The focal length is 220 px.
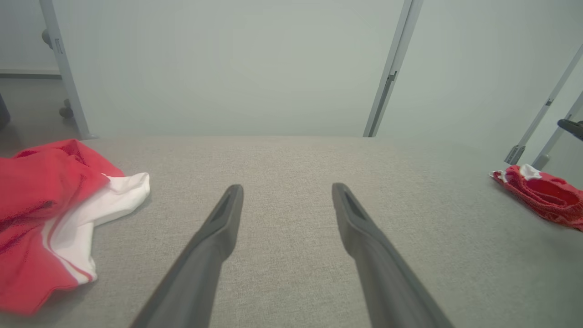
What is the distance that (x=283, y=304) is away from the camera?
0.190 metres

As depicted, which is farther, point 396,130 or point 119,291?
point 396,130

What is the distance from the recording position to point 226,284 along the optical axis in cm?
19.5

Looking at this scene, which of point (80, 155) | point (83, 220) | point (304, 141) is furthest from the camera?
point (304, 141)

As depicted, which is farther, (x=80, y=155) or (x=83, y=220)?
(x=80, y=155)

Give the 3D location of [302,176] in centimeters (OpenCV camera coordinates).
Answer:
(1.7, 0.4, 34.4)

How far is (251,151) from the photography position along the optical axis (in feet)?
1.332

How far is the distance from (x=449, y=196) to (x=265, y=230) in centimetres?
30.5

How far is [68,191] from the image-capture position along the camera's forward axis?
0.196 metres

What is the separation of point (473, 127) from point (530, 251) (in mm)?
958

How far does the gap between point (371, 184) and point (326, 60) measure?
0.534 m

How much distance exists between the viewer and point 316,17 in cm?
64.5

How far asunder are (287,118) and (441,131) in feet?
2.353

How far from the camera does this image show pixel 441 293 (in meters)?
0.221

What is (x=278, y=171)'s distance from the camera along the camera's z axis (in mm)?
351

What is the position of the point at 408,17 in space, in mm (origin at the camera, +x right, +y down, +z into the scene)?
(376, -506, 699)

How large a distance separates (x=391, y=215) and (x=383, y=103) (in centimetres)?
69.6

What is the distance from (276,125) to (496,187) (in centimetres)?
62.6

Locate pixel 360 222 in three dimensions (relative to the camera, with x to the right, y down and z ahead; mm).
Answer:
(24, 17, 79)

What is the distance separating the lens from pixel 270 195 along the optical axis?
0.972ft

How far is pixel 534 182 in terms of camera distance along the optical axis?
0.371 m

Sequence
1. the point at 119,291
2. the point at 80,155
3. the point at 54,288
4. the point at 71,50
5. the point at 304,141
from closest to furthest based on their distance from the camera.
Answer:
the point at 54,288 → the point at 119,291 → the point at 80,155 → the point at 304,141 → the point at 71,50

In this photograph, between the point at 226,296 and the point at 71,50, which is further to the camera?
the point at 71,50
